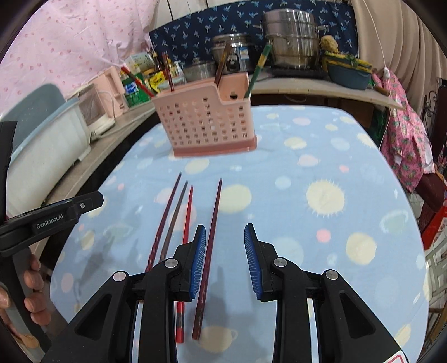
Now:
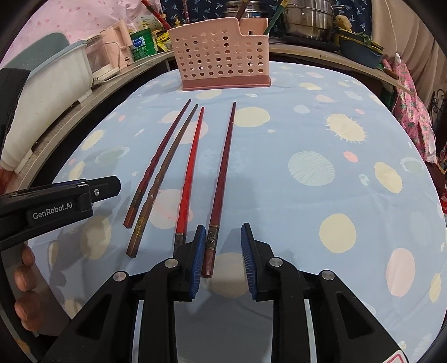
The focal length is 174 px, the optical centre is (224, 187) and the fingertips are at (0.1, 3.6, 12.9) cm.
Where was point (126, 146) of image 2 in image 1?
[129, 224]
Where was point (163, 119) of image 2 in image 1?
[158, 198]
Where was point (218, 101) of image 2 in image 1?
[206, 177]
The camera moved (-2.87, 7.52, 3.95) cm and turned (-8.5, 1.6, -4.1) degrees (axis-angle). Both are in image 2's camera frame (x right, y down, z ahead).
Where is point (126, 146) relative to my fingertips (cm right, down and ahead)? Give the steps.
Match in image 1: (129, 224)
Lens distortion: too large to triangulate
Depth by eye ≈ 22.6 cm
Right of the camera ≈ -14.7 cm
Down from the camera ≈ -6.3 cm
From the fingertips = (right, down, depth) − fingertips = (-14.7, -6.3, 22.6) − (0.1, 3.6, 12.9) = (-14.8, -9.9, 9.7) cm
Between the fingers? no
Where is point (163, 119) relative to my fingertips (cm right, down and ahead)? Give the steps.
Match in image 1: (158, 198)
Lens distortion: too large to triangulate
Depth by eye ≈ 25.1 cm
Right of the camera ≈ -9.8 cm
Down from the camera ≈ -10.9 cm
From the fingertips = (right, down, depth) − fingertips = (-9.8, -10.9, 25.1) − (0.1, 3.6, 12.9) = (-9.9, -14.5, 12.2) cm
Between the fingers? no
